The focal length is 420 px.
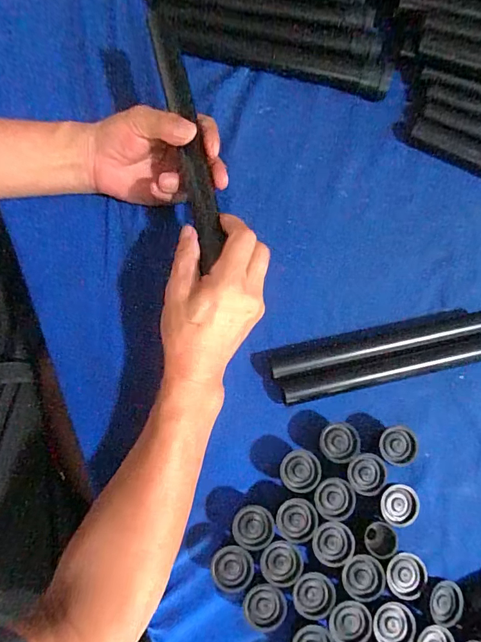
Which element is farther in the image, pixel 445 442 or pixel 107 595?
pixel 445 442

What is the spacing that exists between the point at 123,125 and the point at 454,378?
390 mm

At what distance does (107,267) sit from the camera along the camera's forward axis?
1.508 ft

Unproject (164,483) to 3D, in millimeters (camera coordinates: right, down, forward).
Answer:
(-59, 128, 313)

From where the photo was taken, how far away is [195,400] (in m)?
0.336

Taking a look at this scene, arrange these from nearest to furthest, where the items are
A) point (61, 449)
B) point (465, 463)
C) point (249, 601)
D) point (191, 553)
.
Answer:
point (249, 601), point (191, 553), point (465, 463), point (61, 449)

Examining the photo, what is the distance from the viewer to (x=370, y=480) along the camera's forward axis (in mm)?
349

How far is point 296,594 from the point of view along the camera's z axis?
31.8cm

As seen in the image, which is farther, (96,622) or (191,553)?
(191,553)

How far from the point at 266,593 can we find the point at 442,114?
51.8cm

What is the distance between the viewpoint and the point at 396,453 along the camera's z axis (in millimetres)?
359

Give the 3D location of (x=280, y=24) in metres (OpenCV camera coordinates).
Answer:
(0.044, -0.317, 0.493)

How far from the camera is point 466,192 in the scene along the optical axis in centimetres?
47.2

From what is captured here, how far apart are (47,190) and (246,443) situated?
0.309 meters

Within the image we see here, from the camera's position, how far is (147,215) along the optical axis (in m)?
0.445

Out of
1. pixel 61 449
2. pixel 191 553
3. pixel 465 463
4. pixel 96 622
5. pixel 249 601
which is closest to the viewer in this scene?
pixel 96 622

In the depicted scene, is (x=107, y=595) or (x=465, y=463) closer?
(x=107, y=595)

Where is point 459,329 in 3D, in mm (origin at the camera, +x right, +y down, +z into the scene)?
(215, 11, 405)

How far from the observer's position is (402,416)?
1.298 ft

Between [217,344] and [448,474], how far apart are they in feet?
0.857

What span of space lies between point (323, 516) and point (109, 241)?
34.4 cm

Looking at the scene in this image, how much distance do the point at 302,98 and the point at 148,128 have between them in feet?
0.687

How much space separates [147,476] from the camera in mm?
314
